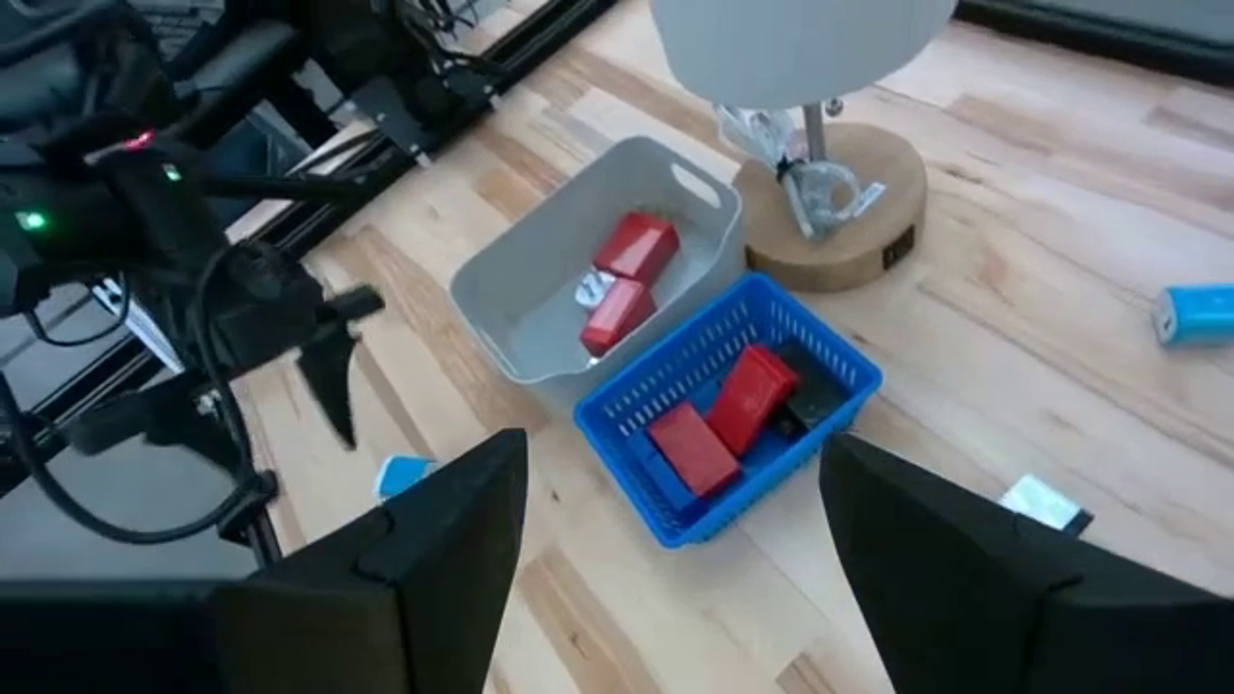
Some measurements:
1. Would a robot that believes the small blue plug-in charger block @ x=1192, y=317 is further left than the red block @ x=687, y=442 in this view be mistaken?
Yes.
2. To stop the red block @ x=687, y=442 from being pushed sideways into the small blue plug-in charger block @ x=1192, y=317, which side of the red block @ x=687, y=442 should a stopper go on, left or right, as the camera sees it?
Right.
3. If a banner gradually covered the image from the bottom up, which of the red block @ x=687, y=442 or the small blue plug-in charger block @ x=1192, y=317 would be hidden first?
The red block.
